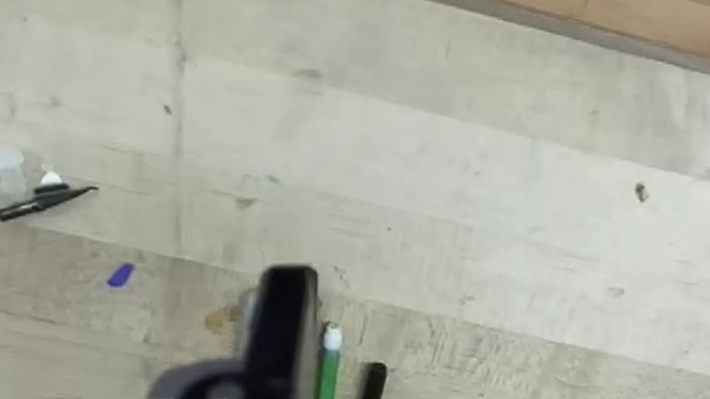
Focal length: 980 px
- pixel x=466, y=390 depth (from camera) (mm): 454
- pixel x=524, y=120 depth (from camera) (mm): 402
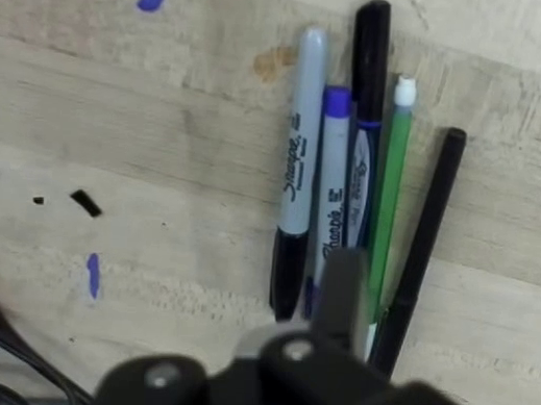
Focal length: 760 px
- the grey Sharpie at pixel x=299, y=135 depth (from camera) (mm): 294
- the green pen at pixel x=389, y=202 depth (from camera) (mm): 306
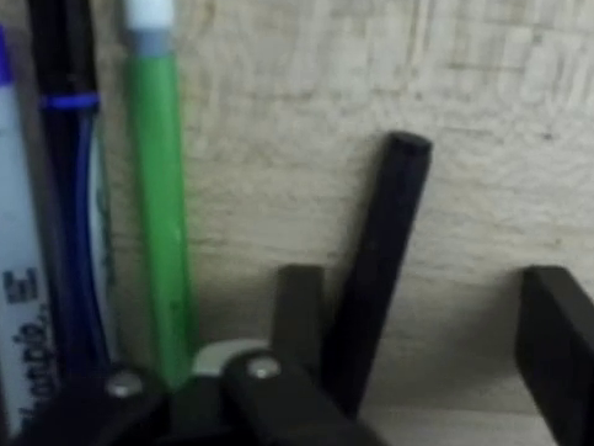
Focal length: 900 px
- the purple-ended marker at pixel x=1, y=206 depth (from camera) (mm): 148
- pixel x=432, y=174 depth (from camera) (mm): 163
